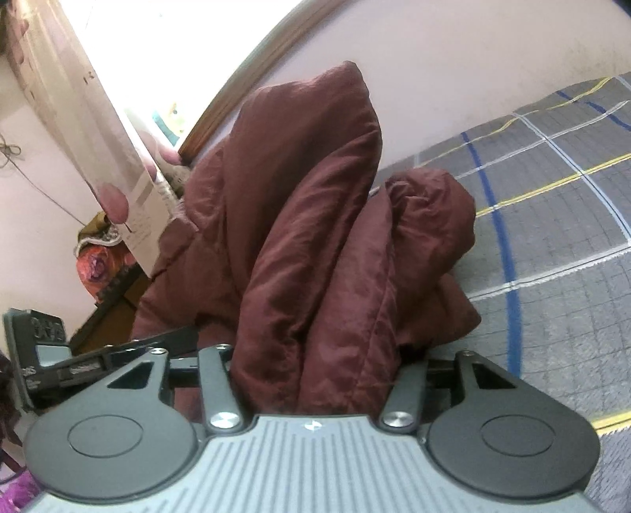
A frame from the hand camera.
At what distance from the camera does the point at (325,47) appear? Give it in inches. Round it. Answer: approximately 18 inches
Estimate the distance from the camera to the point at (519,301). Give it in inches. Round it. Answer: approximately 6 inches
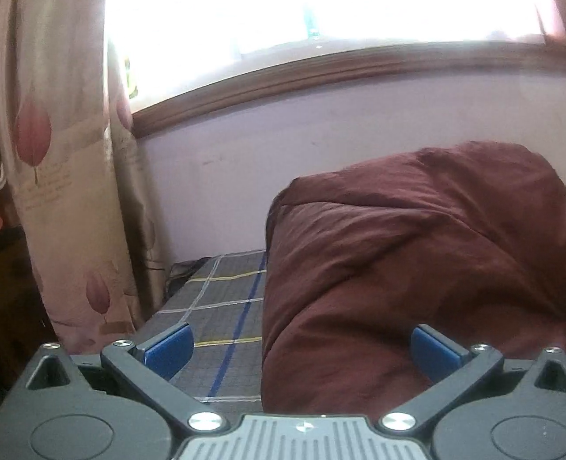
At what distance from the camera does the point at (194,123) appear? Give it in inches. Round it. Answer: approximately 27 inches
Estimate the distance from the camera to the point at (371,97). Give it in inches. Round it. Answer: approximately 24 inches
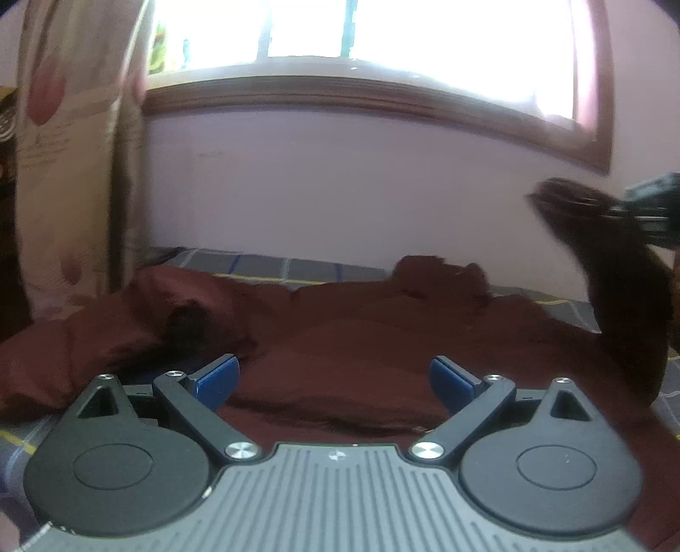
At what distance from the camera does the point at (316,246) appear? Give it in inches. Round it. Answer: approximately 26 inches
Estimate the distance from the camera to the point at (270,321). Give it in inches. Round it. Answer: approximately 15 inches
